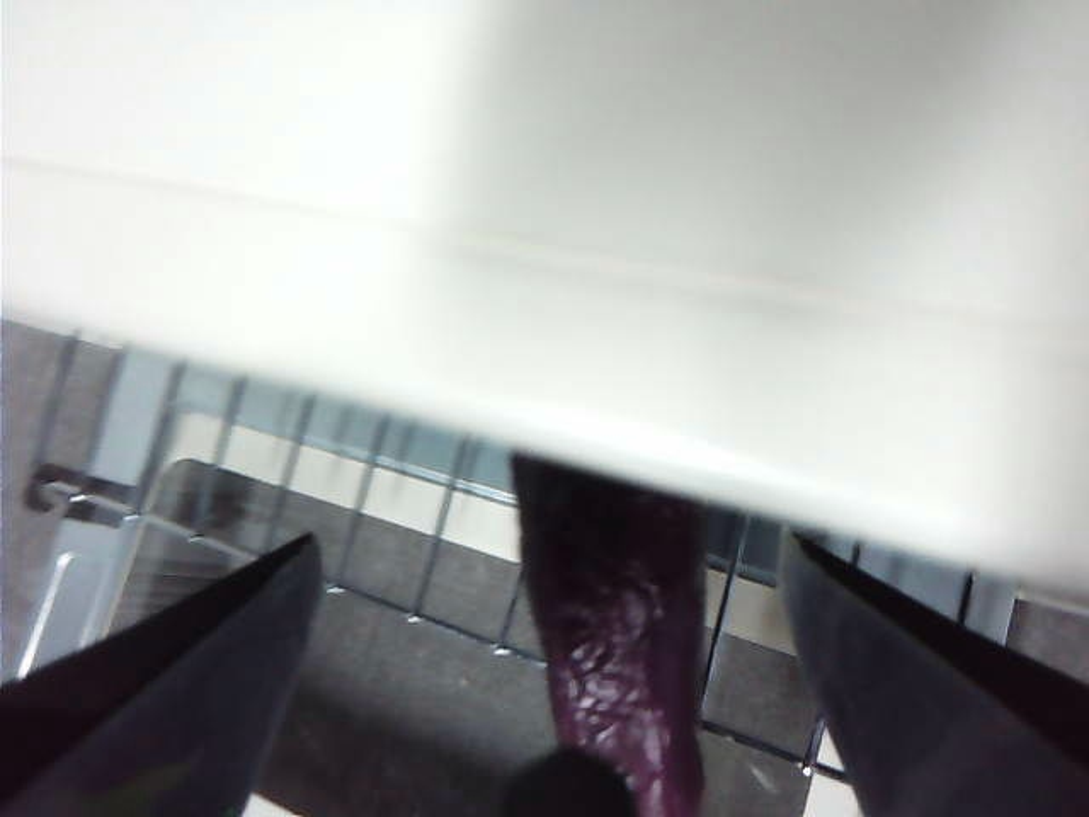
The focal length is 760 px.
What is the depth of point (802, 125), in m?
0.04
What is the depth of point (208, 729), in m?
0.10
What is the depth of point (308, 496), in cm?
29.3
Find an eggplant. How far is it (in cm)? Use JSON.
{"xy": [610, 548], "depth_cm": 12.4}
